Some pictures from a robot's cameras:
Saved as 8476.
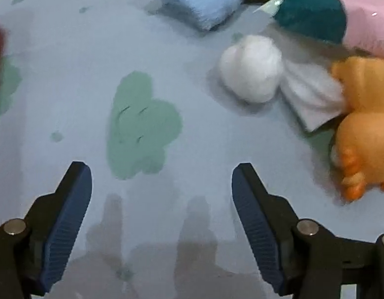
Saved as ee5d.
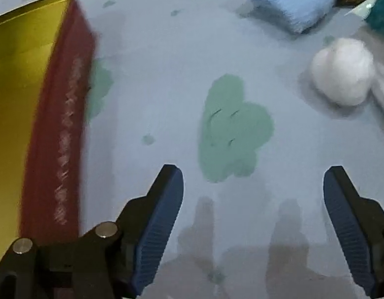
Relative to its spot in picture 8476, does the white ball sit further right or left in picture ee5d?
right
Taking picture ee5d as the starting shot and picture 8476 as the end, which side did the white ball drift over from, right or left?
right
